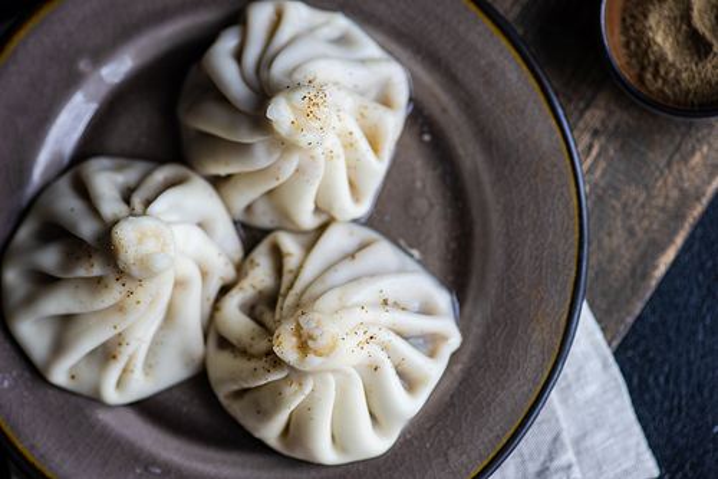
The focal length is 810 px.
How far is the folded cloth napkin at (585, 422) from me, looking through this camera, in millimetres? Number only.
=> 310
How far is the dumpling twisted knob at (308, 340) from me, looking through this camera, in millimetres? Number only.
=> 239
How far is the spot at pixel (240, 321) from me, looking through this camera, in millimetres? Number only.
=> 273
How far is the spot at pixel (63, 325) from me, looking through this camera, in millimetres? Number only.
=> 268
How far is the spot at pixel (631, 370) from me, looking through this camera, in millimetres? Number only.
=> 344
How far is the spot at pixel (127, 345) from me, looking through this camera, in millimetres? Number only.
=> 267
